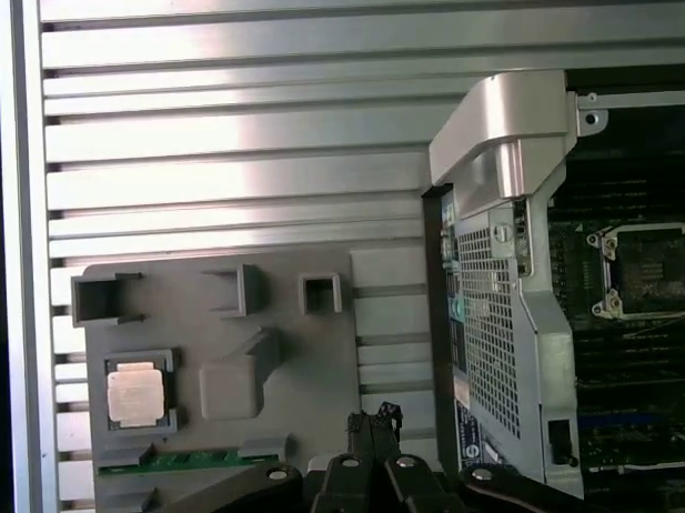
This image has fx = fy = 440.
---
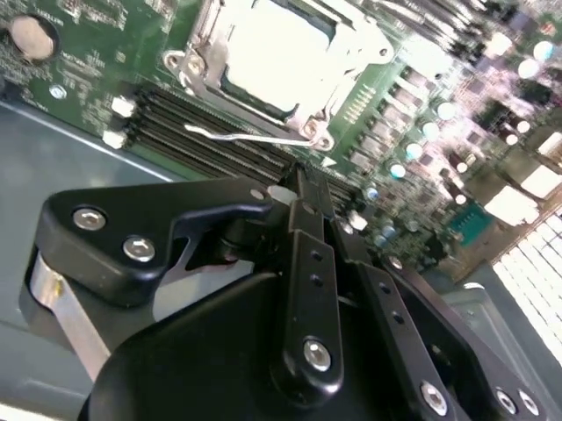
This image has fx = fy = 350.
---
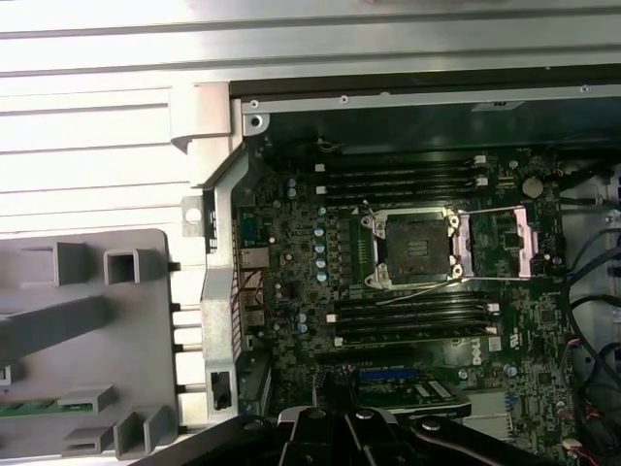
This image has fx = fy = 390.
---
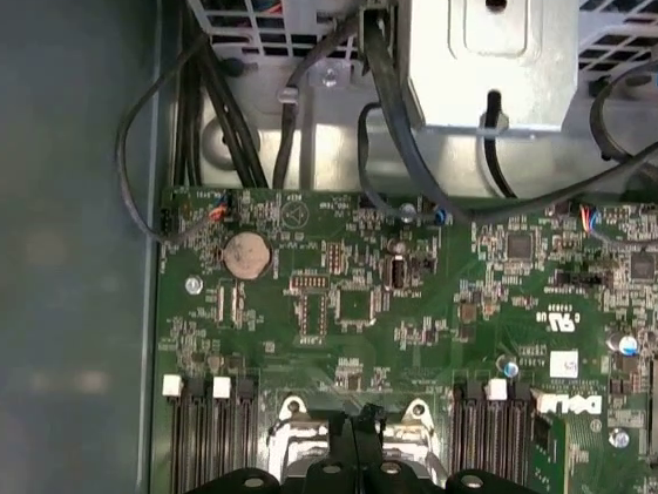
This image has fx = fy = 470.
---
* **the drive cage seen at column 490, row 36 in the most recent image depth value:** 13.0 centimeters.
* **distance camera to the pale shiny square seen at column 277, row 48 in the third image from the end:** 17.2 centimeters.
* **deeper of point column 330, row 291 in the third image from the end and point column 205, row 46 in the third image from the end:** Point column 205, row 46 in the third image from the end.
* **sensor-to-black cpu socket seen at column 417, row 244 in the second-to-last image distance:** 36.0 centimeters.
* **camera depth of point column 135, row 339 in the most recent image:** 19.2 centimeters.
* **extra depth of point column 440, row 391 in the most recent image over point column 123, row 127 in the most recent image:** 4.5 centimeters.
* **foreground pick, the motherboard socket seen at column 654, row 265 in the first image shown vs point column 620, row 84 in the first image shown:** Point column 620, row 84 in the first image shown.
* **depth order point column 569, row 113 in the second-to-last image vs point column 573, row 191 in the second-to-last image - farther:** Point column 573, row 191 in the second-to-last image.
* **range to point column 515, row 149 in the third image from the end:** 20.0 centimeters.
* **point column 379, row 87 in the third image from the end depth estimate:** 18.8 centimeters.
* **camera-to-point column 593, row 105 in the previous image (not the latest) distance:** 23.6 centimeters.
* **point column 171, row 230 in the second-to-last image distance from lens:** 37.8 centimeters.
